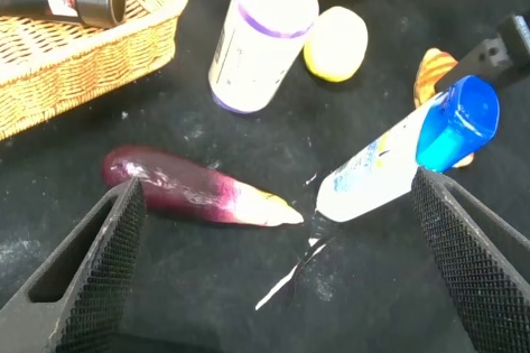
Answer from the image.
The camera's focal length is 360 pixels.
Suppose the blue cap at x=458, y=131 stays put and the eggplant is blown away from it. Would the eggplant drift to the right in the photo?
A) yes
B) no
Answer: B) no
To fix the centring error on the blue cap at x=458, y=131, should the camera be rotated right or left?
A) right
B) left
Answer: A) right
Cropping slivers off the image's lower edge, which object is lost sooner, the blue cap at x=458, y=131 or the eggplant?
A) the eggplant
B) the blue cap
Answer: A) the eggplant
